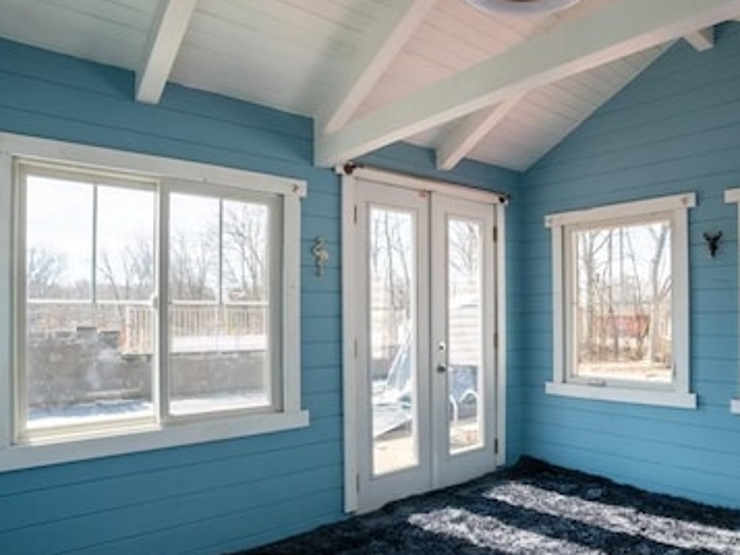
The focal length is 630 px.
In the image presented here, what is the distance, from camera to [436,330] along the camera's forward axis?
4.36 metres

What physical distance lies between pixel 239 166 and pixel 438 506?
2.35 meters

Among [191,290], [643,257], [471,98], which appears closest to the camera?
[471,98]

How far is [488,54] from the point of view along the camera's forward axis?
3714mm

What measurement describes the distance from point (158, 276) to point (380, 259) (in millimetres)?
1401

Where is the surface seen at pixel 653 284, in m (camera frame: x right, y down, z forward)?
(1.92, 0.05, 4.04)

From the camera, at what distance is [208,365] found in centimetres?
342

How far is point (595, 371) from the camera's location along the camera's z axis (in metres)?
4.40

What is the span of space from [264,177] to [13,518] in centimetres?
195

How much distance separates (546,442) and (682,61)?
2.84 meters

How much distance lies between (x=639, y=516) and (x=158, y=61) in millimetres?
3478

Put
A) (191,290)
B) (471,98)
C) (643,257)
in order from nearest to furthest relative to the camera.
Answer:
(471,98) < (191,290) < (643,257)

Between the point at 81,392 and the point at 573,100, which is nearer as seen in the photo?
the point at 81,392

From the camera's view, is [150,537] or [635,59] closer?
[150,537]

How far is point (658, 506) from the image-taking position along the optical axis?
366 centimetres

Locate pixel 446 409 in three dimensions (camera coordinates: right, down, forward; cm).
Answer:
(55, 93, 440)

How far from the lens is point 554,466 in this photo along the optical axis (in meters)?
4.52

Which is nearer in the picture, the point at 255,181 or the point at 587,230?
the point at 255,181

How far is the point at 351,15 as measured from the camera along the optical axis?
3.14 meters

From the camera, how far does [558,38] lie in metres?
2.43

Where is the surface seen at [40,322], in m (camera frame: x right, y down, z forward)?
(-1.40, 0.20, 2.98)

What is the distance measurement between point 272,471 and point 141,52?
86.2 inches

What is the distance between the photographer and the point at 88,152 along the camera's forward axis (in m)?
3.07
